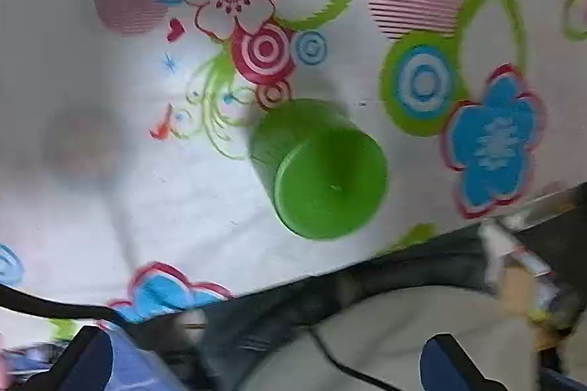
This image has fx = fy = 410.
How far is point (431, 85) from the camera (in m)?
0.191
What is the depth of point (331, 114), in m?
0.164
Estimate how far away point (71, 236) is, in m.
0.197
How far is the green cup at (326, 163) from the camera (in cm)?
15.8
